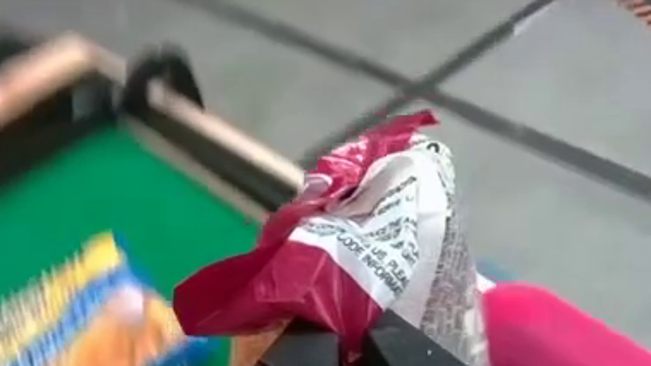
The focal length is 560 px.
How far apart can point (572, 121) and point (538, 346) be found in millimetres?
1619

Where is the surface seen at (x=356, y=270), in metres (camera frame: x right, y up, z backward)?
(0.005, -0.015, -0.097)

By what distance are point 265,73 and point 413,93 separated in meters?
0.56

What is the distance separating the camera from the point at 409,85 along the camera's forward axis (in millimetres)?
1913

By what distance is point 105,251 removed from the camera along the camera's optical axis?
0.31 meters

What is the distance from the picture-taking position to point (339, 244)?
0.10 m

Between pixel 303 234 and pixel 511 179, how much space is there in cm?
152.0

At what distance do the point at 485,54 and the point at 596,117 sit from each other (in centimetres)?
47.1

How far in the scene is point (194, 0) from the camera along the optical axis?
2619 millimetres

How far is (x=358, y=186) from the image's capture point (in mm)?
116

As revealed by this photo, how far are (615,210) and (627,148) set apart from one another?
24.5 cm

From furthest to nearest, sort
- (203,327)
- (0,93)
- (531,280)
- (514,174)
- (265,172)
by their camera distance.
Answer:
(514,174), (531,280), (0,93), (265,172), (203,327)

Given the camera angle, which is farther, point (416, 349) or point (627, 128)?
point (627, 128)

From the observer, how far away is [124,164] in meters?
0.41

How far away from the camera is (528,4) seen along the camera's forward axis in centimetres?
219.4

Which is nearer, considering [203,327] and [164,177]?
[203,327]

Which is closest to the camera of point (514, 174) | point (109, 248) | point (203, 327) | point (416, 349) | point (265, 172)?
point (416, 349)

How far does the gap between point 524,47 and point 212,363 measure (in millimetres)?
1942

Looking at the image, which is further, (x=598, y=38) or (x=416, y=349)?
(x=598, y=38)

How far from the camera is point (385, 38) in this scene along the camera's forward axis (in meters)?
2.15

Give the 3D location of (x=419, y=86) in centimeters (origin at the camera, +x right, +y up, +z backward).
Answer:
(30.9, 31.4, -189.9)

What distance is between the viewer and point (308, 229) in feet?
0.33

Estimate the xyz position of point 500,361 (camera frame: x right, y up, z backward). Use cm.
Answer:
(6.8, -7.0, -21.5)
